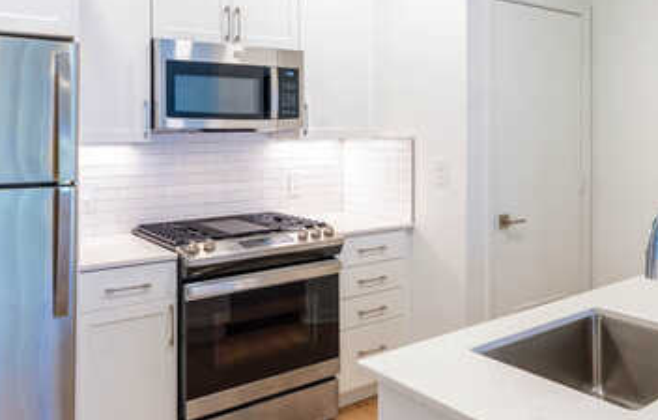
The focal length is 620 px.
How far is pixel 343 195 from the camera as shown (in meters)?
3.81

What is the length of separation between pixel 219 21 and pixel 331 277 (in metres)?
1.32

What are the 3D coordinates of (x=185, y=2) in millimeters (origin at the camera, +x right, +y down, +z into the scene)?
(-636, -938, 2829)

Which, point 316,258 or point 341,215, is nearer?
point 316,258

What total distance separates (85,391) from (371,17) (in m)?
2.35

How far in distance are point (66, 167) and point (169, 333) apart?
80 cm

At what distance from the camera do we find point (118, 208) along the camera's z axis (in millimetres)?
3044

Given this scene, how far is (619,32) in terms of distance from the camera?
333cm

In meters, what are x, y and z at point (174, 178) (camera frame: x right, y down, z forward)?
(-0.77, -0.16, 3.20)

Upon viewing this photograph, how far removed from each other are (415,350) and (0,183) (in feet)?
4.76

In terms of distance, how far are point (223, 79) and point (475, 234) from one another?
1433 millimetres

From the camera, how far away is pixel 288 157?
357cm

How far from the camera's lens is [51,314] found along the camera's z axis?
216 cm

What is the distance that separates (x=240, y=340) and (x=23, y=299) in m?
0.89

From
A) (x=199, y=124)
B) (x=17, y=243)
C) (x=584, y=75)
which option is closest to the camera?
(x=17, y=243)

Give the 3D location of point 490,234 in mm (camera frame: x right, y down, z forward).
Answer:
(829, 123, 3084)

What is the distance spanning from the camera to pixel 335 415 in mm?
3023

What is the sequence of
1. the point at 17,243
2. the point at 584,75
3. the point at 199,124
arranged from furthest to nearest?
the point at 584,75 > the point at 199,124 > the point at 17,243

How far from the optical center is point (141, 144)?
3046mm

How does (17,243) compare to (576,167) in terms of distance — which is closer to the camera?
(17,243)

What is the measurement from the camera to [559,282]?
11.4 feet

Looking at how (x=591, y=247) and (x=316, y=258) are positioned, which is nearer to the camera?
(x=316, y=258)

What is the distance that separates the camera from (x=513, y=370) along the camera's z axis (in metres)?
1.24
